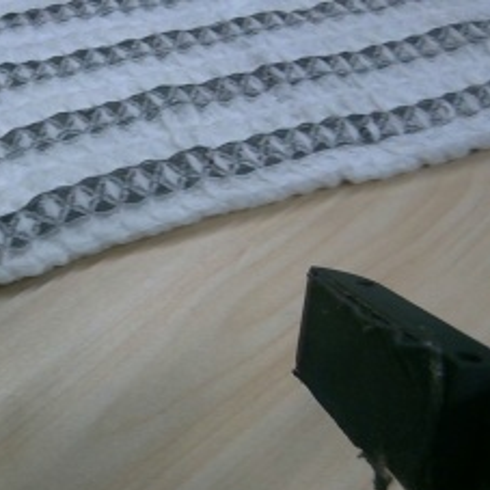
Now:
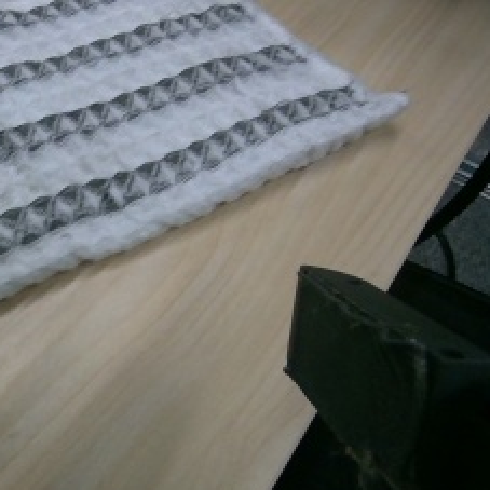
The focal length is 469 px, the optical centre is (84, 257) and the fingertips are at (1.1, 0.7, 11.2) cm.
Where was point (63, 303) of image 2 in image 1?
[323, 215]
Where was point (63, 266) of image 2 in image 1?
[329, 181]
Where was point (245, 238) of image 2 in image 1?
out of view
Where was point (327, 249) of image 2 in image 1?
out of view
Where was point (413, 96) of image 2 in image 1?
out of view
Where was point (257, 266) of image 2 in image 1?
out of view
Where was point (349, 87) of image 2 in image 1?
out of view
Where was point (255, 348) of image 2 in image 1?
out of view
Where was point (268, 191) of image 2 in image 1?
out of view
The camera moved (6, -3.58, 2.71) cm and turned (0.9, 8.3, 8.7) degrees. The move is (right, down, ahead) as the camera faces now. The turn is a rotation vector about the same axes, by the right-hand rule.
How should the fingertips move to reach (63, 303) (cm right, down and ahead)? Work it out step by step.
Same point in image 1: (323, 215)
Lens distortion: small
Corrected for the turn = (323, 215) rotated by (-0.9, -8.3, -8.7) degrees = (235, 196)
Shift in x = 235 − 63 = 172 px
Pixels from centre = 235 − 84 = 151 px
Depth = (focal length × move right − pixels from centre × move ahead) ÷ shift = (469 × 6 − 151 × 2.71) ÷ 172 = (2814 − 409.21) ÷ 172 = 2404.79 ÷ 172 = 14.0 cm
Right of the camera = (x − centre x) × depth ÷ focal length = (63 − 84) × 14.0 ÷ 469 = -0.6 cm
Down from the camera = (y − centre y) × depth ÷ focal length = (303 − 257) × 14.0 ÷ 469 = 1.4 cm
Offset = (right, down, depth) − fingertips = (-0.6, 1.4, 14.0) − (1.1, 0.7, 11.2) = (-1.7, 0.7, 2.8) cm
Between the fingers? no
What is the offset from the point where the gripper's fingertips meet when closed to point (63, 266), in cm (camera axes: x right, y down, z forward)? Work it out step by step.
Same point in image 1: (329, 181)
Lens distortion: small
Corrected for the turn = (329, 181) rotated by (-0.9, -8.3, -8.7) degrees = (235, 164)
Shift in x = 235 − 63 = 172 px
Pixels from centre = 235 − 84 = 151 px
Depth = (focal length × move right − pixels from centre × move ahead) ÷ shift = (469 × 6 − 151 × 2.71) ÷ 172 = (2814 − 409.21) ÷ 172 = 2404.79 ÷ 172 = 14.0 cm
Right of the camera = (x − centre x) × depth ÷ focal length = (63 − 84) × 14.0 ÷ 469 = -0.6 cm
Down from the camera = (y − centre y) × depth ÷ focal length = (266 − 257) × 14.0 ÷ 469 = 0.3 cm
Offset = (right, down, depth) − fingertips = (-0.6, 0.3, 14.0) − (1.1, 0.7, 11.2) = (-1.7, -0.4, 2.8) cm
Between the fingers? no
